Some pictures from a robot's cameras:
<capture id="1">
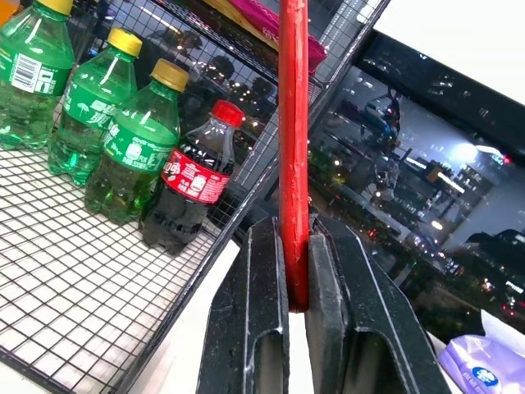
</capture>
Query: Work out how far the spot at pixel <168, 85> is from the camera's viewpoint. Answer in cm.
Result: The camera is 27.7 centimetres from the spot at pixel <168, 85>.
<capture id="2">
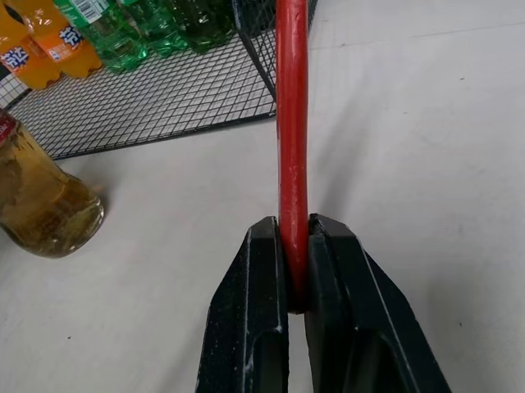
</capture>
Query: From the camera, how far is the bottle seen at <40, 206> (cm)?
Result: Close to 19.4 centimetres.
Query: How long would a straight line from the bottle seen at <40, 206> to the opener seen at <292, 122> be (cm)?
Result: Somewhere around 18.4 centimetres.
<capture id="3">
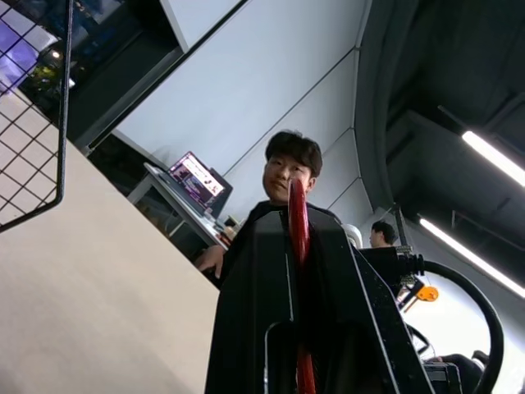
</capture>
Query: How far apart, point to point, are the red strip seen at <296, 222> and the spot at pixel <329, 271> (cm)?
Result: 1.4 centimetres or so.
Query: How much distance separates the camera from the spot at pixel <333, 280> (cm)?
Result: It's about 6.2 centimetres away.
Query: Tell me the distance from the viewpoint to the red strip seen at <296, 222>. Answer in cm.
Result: 7.3 centimetres.
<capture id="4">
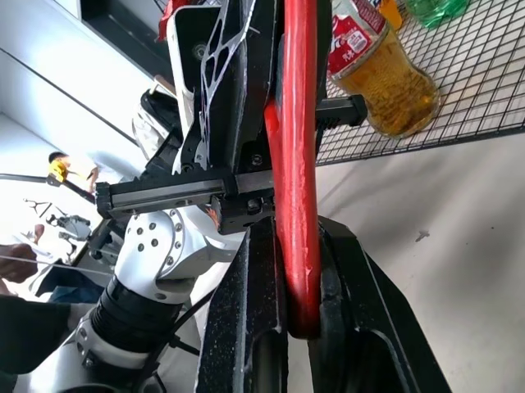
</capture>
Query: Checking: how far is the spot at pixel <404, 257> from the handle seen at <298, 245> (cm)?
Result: Roughly 13.9 centimetres in a straight line.
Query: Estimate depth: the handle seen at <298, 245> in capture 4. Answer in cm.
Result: 6.6 centimetres.
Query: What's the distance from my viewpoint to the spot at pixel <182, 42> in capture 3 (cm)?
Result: 142.9 centimetres from the camera.
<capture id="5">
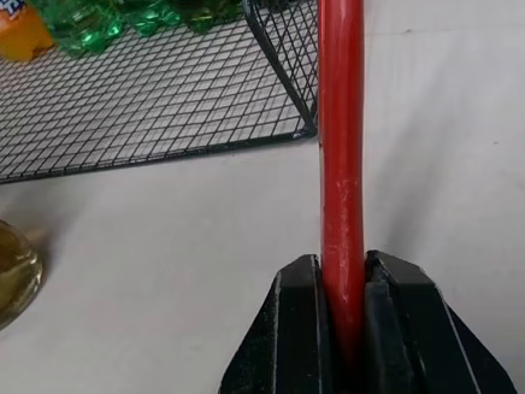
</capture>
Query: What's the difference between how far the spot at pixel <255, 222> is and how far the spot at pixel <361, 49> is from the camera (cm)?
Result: It's 11.0 centimetres farther away.
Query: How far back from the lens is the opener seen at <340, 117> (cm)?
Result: It's roughly 8.1 centimetres from the lens.
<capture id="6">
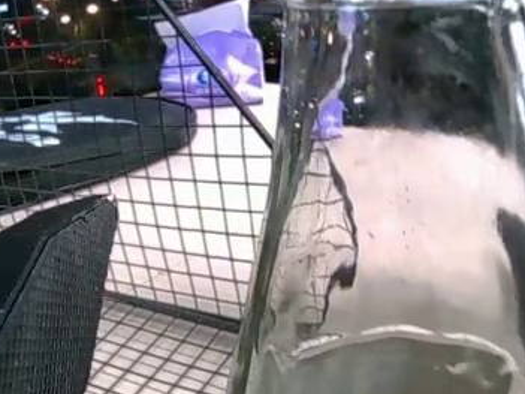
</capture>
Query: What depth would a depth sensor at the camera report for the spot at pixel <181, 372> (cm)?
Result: Its depth is about 24.6 centimetres.
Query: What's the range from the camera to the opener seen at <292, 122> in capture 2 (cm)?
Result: 8.0 centimetres or so.
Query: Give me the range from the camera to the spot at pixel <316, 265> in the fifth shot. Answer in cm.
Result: Close to 8.4 centimetres.
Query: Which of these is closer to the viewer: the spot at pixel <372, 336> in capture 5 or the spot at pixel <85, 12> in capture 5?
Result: The spot at pixel <372, 336> in capture 5 sits closer.
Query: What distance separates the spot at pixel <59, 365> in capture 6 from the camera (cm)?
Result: It's 7.4 centimetres away.
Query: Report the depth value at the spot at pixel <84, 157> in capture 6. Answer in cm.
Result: About 46.0 centimetres.
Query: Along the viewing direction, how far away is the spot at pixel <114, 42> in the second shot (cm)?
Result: 36.0 centimetres, roughly.
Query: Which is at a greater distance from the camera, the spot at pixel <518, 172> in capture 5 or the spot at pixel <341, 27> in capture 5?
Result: The spot at pixel <518, 172> in capture 5 is more distant.
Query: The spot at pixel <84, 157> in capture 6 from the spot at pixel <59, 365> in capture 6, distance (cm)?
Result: They're about 40.6 centimetres apart.
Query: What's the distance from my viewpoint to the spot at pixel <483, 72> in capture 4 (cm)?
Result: Roughly 21.2 centimetres.
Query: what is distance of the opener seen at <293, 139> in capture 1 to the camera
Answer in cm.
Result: It's 7.6 centimetres away.
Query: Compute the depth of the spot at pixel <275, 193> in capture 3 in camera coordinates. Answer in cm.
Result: That's 110.0 centimetres.
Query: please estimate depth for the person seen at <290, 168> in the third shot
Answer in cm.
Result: Roughly 110.0 centimetres.
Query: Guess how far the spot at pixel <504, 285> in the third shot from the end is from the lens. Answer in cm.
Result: 13.4 centimetres from the camera.
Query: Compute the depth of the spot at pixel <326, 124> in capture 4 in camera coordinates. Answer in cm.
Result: Maybe 14.0 centimetres.
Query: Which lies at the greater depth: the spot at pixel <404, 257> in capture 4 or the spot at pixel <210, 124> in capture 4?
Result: I think the spot at pixel <404, 257> in capture 4.
